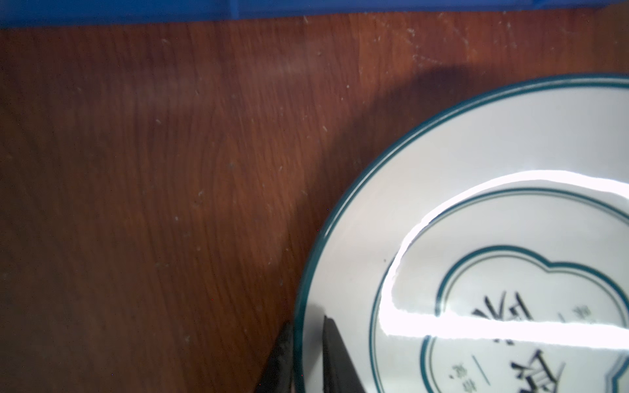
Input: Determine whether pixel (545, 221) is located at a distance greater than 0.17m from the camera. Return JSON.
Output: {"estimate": false}
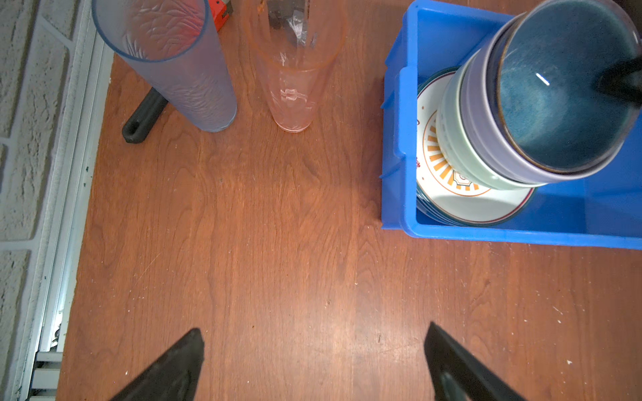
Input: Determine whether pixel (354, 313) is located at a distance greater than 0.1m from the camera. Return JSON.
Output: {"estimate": true}
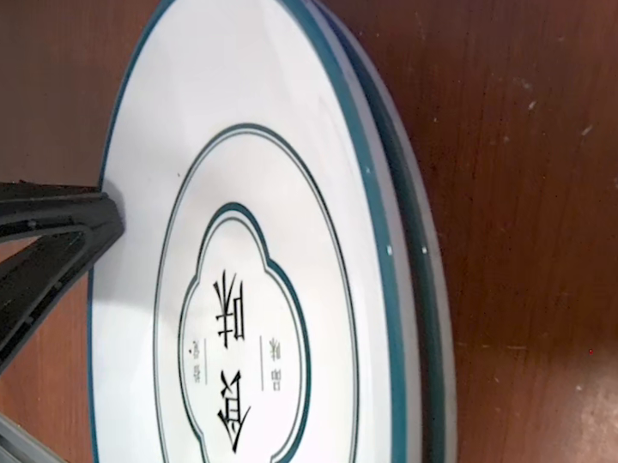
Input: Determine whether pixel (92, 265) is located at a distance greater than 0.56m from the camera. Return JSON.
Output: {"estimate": false}
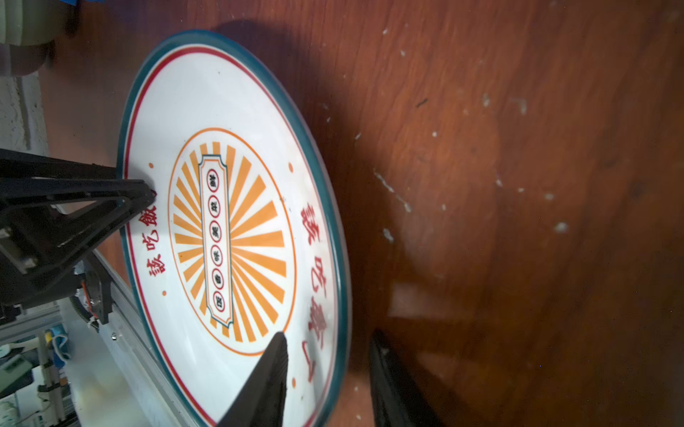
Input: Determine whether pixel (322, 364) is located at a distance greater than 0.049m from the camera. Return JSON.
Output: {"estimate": true}
